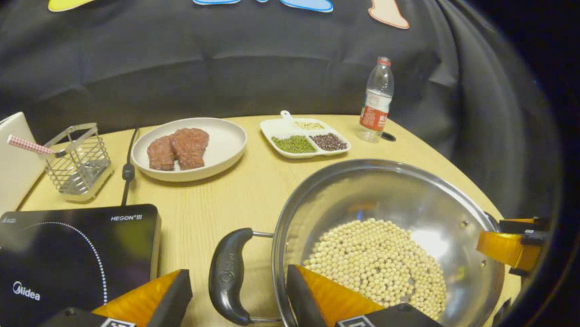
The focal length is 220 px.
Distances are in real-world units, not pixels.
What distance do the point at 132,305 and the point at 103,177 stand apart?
1.040 feet

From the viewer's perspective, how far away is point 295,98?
1.893 ft

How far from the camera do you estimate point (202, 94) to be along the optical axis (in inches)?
18.97

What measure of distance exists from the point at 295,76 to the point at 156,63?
0.356 metres

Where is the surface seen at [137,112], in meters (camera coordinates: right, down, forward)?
(-0.377, -0.159, 0.435)

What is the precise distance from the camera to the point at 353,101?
0.647 m

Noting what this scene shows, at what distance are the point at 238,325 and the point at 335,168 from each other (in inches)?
8.08

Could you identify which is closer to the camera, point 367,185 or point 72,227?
point 72,227

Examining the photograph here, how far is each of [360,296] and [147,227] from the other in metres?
0.190

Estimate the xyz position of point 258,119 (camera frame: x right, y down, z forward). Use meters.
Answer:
(-0.078, -0.130, 0.548)

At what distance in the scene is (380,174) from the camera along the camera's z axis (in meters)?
0.253

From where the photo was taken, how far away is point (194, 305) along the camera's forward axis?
148mm

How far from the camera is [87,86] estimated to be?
0.326 m

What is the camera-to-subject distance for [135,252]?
134mm

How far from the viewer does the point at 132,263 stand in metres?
0.124

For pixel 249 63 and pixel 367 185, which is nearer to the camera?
pixel 367 185

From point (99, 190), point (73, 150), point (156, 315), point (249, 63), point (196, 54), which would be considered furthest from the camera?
point (249, 63)

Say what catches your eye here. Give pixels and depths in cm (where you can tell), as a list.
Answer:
- pot (395,203): 26.0 cm
- cooktop (66,261): 9.2 cm
- straw (29,145)
